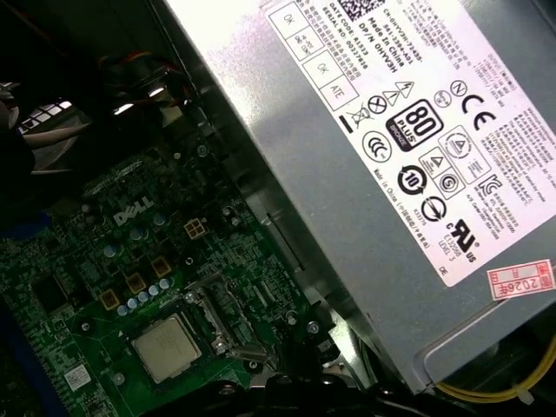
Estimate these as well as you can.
the surface at (538, 178) camera depth (cm) = 8.0
the surface at (329, 201) observed depth (cm) = 7.9
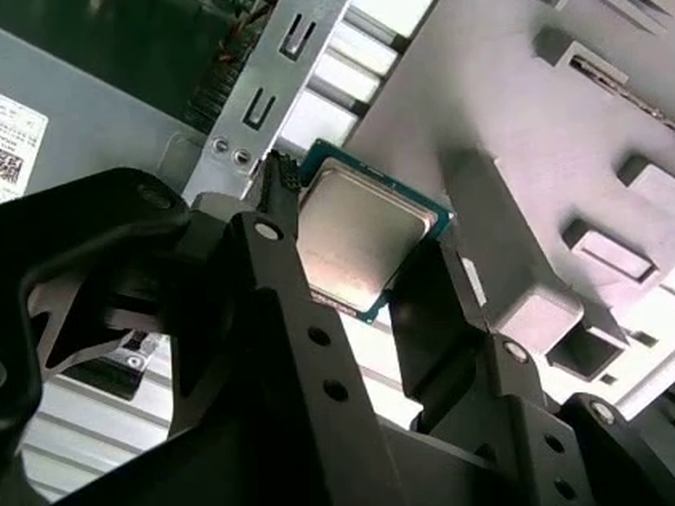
the surface at (356, 279) camera depth (cm) = 16.0
the surface at (5, 10) observed depth (cm) = 18.7
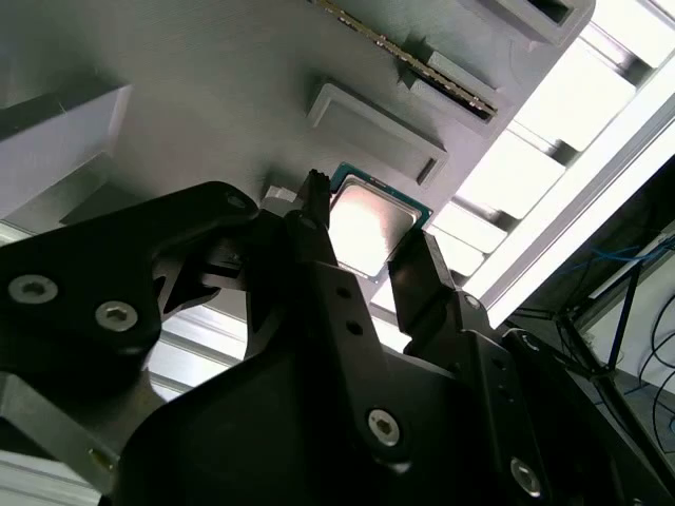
the surface at (642, 308) camera depth (cm) = 114.2
the surface at (624, 61) observed depth (cm) = 16.7
